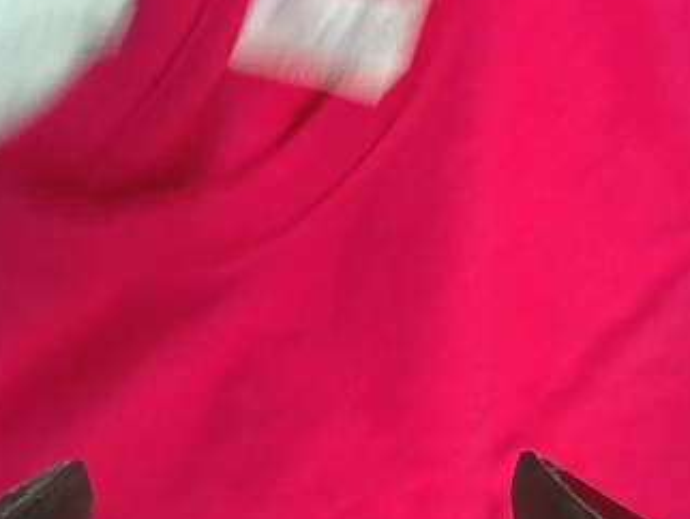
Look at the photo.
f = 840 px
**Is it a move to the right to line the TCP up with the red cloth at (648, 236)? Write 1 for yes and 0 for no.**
1

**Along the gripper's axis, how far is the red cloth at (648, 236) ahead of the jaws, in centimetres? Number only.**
15.1

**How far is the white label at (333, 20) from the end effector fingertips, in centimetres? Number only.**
13.8

